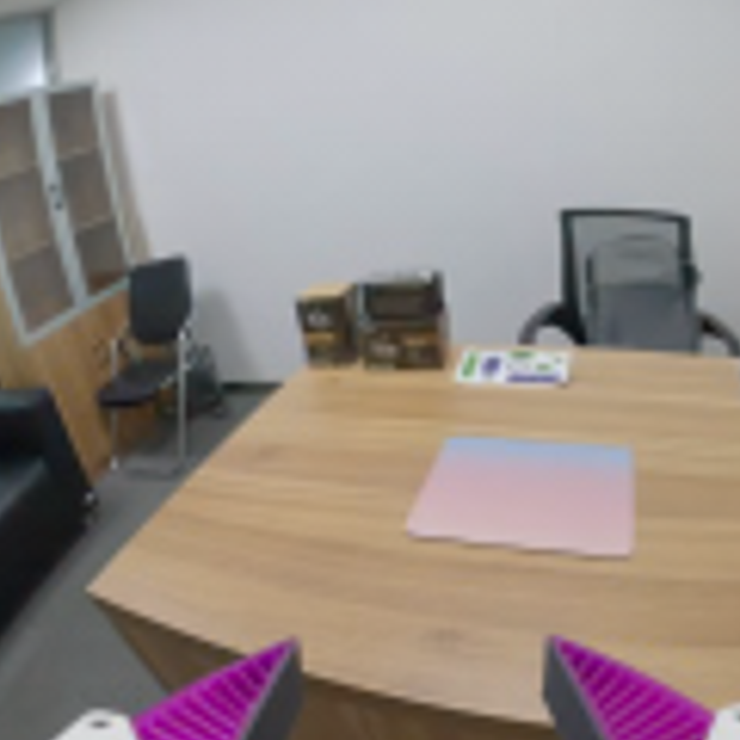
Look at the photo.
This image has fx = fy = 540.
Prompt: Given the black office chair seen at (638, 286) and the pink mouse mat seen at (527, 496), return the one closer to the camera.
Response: pink mouse mat

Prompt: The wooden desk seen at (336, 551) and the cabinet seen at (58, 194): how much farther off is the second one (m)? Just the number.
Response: 1.48

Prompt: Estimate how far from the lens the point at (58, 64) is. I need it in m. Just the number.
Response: 2.40

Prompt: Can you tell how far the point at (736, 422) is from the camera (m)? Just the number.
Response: 0.67

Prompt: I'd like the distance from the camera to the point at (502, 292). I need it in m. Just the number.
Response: 2.14

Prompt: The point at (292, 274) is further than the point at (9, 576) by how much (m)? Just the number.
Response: 1.00

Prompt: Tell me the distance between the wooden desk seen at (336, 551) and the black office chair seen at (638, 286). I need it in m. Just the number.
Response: 1.21

